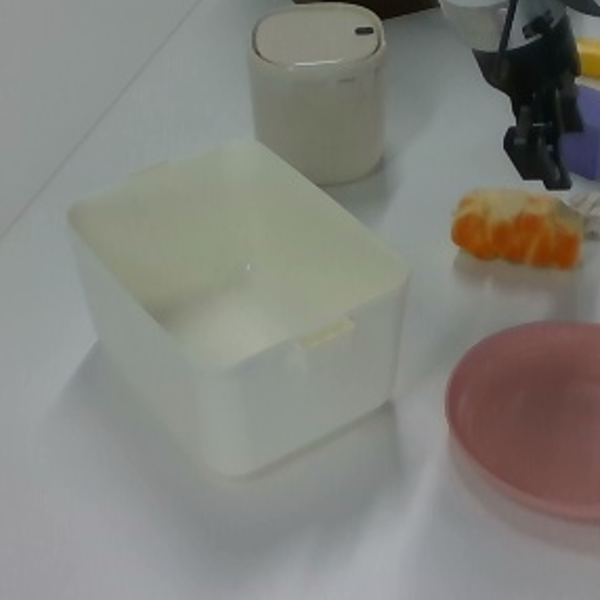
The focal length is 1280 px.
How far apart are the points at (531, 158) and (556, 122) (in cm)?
3.8
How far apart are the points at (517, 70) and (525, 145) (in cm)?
6.0
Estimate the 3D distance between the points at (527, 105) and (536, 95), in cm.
1.1
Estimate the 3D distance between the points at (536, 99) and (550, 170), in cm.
6.3
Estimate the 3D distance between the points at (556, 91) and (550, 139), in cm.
4.2
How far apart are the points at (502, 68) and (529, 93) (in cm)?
3.2
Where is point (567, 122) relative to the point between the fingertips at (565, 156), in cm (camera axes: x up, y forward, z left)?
2.9, 0.6, -0.3
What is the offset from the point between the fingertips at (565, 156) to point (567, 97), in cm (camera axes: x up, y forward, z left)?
4.8, -1.8, 0.3
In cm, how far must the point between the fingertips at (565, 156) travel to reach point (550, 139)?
7.2
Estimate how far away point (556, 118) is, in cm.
100.6
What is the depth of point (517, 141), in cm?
98.2
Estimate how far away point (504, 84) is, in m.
0.98
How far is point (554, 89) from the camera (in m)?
1.00
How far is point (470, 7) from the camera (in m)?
0.91
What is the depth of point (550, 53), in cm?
95.1
